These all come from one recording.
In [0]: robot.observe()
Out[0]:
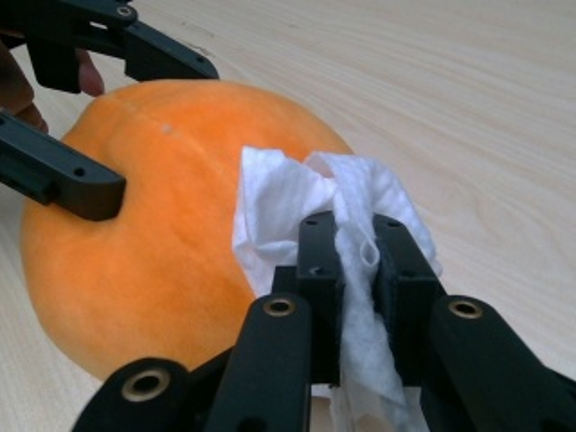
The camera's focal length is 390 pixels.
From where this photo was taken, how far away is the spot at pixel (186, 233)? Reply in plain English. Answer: Judging by eye, the spot at pixel (186, 233) is 114 millimetres from the camera.
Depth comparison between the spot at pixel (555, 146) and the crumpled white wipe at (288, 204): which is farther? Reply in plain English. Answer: Seen from the camera, of the spot at pixel (555, 146) and the crumpled white wipe at (288, 204) the further one is the spot at pixel (555, 146).
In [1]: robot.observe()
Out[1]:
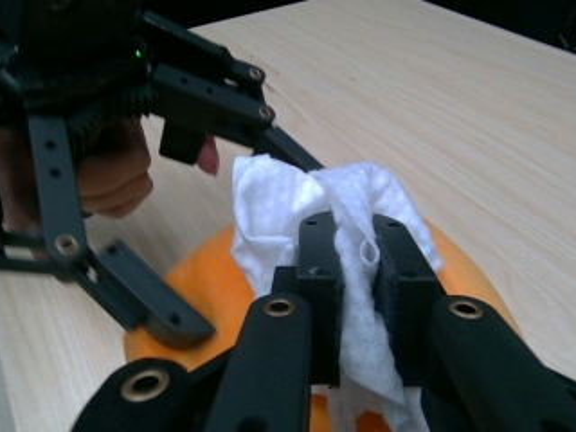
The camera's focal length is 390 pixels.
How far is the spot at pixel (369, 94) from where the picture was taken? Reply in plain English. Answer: In camera coordinates, the spot at pixel (369, 94) has a depth of 382 millimetres.
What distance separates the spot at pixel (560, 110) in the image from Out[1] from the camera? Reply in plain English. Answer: From the lens, the spot at pixel (560, 110) in the image from Out[1] is about 356 millimetres away.
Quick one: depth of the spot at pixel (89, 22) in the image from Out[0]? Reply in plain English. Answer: Seen from the camera, the spot at pixel (89, 22) in the image from Out[0] lies at a depth of 164 millimetres.
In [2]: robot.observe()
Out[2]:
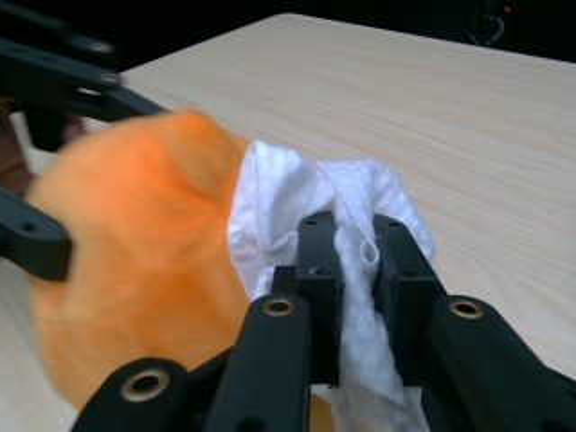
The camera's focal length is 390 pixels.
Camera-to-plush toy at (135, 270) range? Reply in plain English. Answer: The plush toy at (135, 270) is at a depth of 118 millimetres.
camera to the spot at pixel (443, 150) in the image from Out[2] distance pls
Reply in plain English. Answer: The camera is separated from the spot at pixel (443, 150) in the image from Out[2] by 320 millimetres.
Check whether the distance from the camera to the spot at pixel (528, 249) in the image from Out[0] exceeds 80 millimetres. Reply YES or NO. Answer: YES
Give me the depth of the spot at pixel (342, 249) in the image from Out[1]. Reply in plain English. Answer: The picture puts the spot at pixel (342, 249) in the image from Out[1] at a depth of 91 millimetres.
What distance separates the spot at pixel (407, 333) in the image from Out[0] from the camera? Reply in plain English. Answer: From the lens, the spot at pixel (407, 333) in the image from Out[0] is about 76 millimetres away.
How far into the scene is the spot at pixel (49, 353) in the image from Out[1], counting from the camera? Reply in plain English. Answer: The range from the camera to the spot at pixel (49, 353) in the image from Out[1] is 205 millimetres.
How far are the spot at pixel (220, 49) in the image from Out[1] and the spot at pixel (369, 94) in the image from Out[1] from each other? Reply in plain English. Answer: The spot at pixel (220, 49) in the image from Out[1] and the spot at pixel (369, 94) in the image from Out[1] sit about 238 millimetres from each other.
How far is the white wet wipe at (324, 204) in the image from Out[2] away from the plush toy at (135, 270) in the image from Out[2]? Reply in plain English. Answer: Taking depth into account, the white wet wipe at (324, 204) in the image from Out[2] and the plush toy at (135, 270) in the image from Out[2] are 60 millimetres apart.
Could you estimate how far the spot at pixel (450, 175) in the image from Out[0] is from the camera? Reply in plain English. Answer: The spot at pixel (450, 175) in the image from Out[0] lies at roughly 217 millimetres from the camera.
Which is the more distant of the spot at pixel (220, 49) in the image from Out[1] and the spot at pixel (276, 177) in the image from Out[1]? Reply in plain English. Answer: Out of the spot at pixel (220, 49) in the image from Out[1] and the spot at pixel (276, 177) in the image from Out[1], the one further from the camera is the spot at pixel (220, 49) in the image from Out[1].
